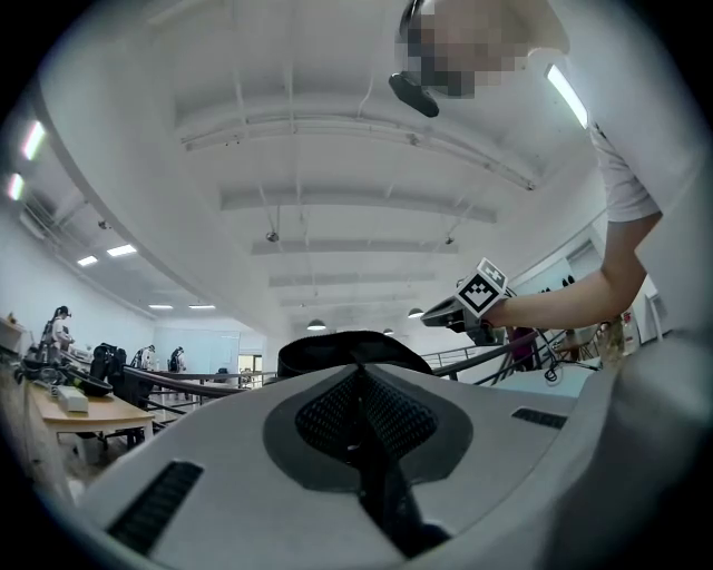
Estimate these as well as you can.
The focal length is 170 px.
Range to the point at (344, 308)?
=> Its depth is about 687.3 centimeters.
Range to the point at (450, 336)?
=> Its depth is about 518.0 centimeters.
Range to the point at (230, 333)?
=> Its depth is about 510.2 centimeters.
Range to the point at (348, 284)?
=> Its depth is about 531.3 centimeters.
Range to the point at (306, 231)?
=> Its depth is about 332.8 centimeters.
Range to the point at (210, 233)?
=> Its depth is about 223.5 centimeters.
